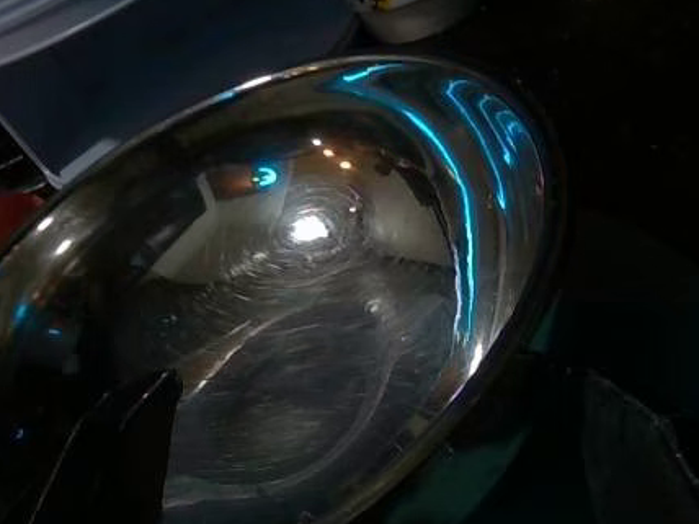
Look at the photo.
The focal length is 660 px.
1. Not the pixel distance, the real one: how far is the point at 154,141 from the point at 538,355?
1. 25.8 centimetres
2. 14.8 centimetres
2
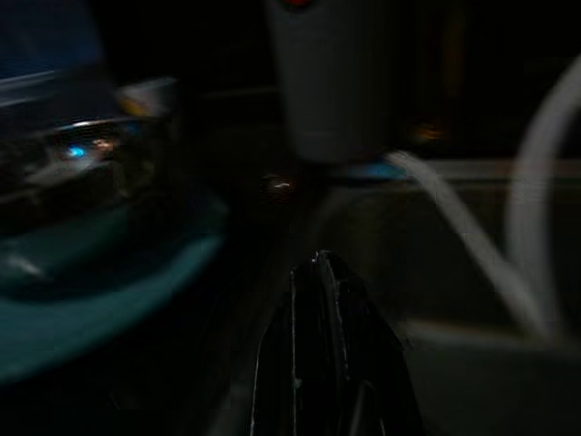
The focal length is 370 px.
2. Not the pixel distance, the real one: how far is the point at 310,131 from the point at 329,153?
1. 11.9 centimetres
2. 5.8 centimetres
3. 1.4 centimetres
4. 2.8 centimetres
4
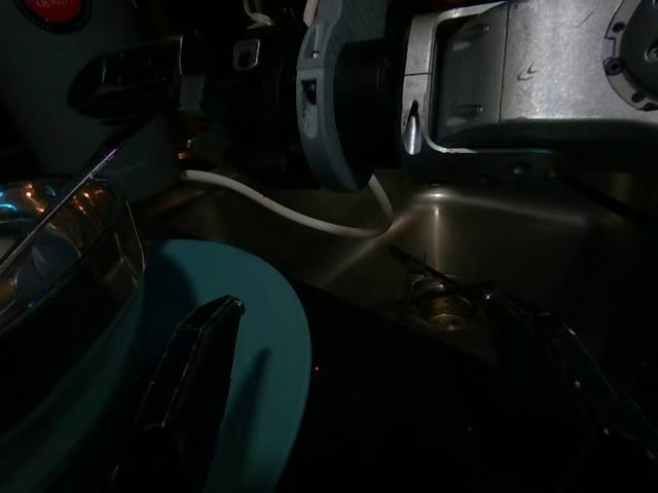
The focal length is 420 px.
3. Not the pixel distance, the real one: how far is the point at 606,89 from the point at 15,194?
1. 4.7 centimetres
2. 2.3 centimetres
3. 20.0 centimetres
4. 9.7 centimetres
3
